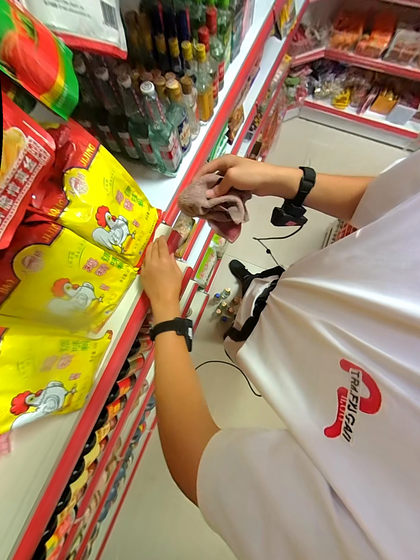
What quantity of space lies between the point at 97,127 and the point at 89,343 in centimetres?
52.2

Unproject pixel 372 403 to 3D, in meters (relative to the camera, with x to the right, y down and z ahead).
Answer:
(0.140, 0.106, 0.170)

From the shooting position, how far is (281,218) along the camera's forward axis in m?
0.38

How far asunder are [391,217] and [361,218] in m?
0.10

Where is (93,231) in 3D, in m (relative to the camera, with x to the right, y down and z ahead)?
(-0.215, -0.090, 0.369)

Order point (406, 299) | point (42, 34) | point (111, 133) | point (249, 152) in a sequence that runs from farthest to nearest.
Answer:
point (249, 152) > point (111, 133) > point (42, 34) > point (406, 299)

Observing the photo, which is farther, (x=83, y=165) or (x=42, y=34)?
(x=83, y=165)

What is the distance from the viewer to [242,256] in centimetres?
169.2

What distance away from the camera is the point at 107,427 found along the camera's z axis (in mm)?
629

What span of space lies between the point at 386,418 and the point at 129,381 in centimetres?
69.5

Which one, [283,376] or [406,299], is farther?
[283,376]

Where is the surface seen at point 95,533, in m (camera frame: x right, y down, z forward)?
(-0.638, 1.414, 1.099)

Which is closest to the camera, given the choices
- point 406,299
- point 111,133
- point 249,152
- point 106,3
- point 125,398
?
point 406,299

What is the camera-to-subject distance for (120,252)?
1.390ft

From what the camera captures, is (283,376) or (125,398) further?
(125,398)

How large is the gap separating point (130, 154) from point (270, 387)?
634 millimetres

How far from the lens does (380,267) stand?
8.87 inches

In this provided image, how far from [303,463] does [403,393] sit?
10.2 centimetres

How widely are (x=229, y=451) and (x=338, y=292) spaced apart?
0.732ft

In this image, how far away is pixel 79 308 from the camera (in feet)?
1.28

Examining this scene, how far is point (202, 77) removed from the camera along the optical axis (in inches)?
21.16

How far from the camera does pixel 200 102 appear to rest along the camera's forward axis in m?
0.55

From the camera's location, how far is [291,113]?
7.205 feet
